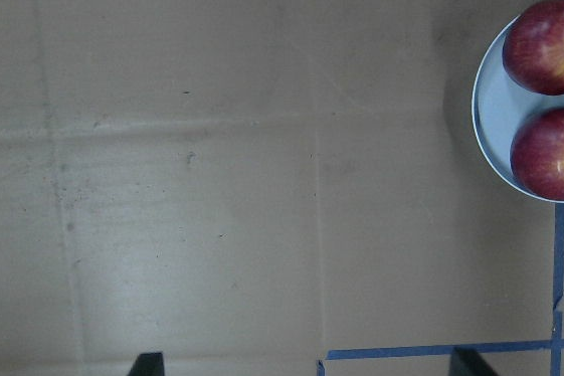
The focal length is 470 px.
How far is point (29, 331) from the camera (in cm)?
47.4
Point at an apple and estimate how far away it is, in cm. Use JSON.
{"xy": [545, 49], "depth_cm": 36.3}
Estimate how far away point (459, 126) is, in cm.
44.1
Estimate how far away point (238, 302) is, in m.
0.468
